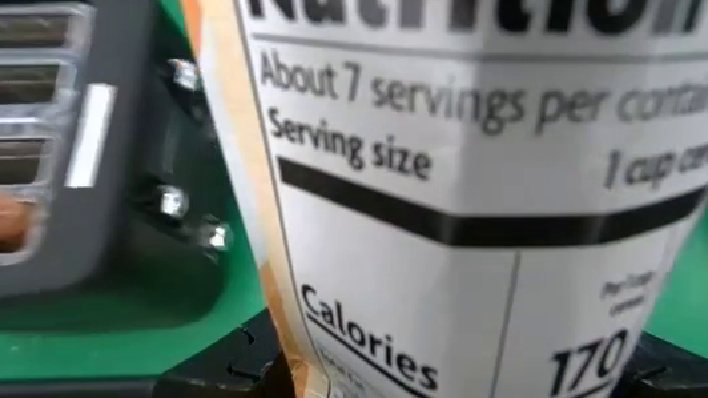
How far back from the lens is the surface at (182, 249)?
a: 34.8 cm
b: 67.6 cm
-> a
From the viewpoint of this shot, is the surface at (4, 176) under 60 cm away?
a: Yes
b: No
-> a
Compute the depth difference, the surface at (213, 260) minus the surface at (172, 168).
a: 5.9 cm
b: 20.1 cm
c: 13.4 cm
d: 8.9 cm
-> a
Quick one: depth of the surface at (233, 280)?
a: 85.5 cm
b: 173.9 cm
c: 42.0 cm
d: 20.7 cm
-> c
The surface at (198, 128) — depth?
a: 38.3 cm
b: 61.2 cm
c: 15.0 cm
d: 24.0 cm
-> a
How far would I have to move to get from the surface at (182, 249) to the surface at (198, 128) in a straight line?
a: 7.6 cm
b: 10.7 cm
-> b
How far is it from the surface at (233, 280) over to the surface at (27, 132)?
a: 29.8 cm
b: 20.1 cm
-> b
